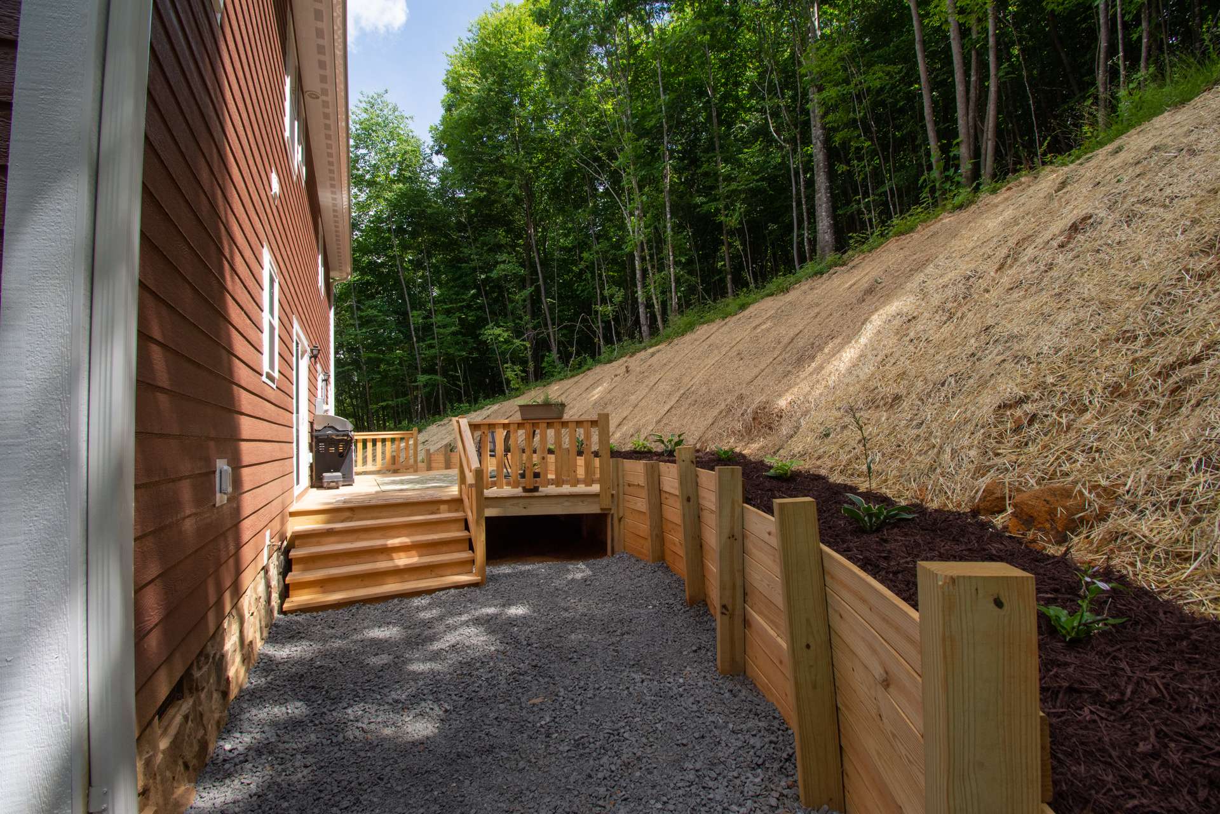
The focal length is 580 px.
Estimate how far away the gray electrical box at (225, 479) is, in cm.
307.2
